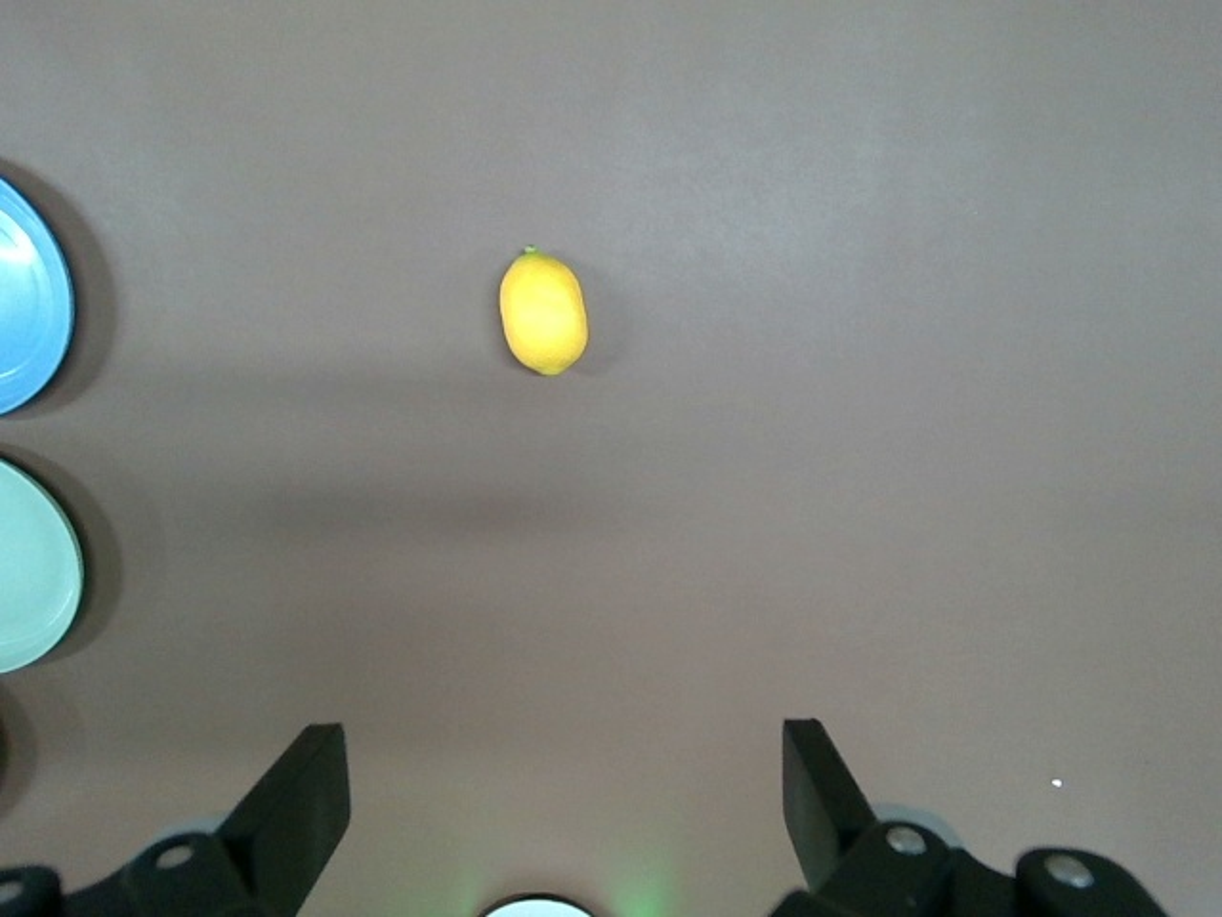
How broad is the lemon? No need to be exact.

0.06 metres

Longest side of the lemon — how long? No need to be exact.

0.09 metres

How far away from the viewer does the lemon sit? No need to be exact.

0.51 metres

